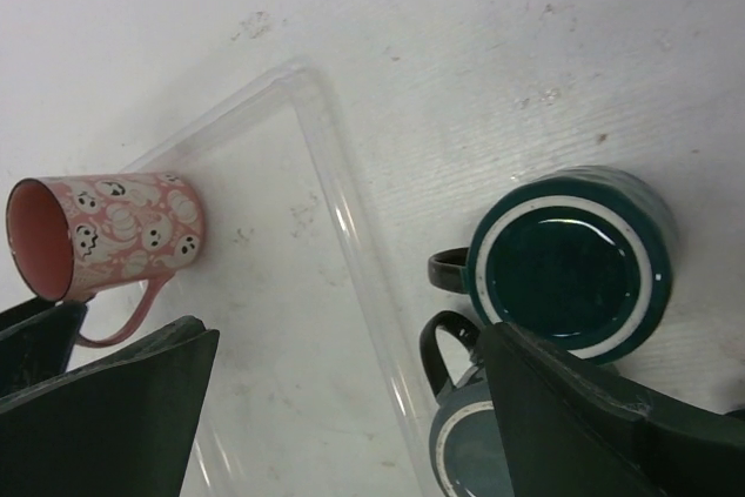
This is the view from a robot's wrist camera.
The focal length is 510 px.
- The pink ghost-patterned mug at x=115, y=236 vs. the teal mug at x=572, y=264: which is farther from the gripper fingertips?
[a] the teal mug [b] the pink ghost-patterned mug
- b
- If the pink ghost-patterned mug at x=115, y=236 stays put, which way does the grey-blue mug at x=480, y=470 go to reach it, right or left?
[a] left [b] right
- a
- If someone slid the pink ghost-patterned mug at x=115, y=236 over to the grey-blue mug at x=480, y=470, would it travel up or down in the frame?
[a] up [b] down
- b
- would the pink ghost-patterned mug at x=115, y=236 travel farther from the camera or closer to it on its way to the grey-blue mug at x=480, y=470?
[a] closer [b] farther
- a
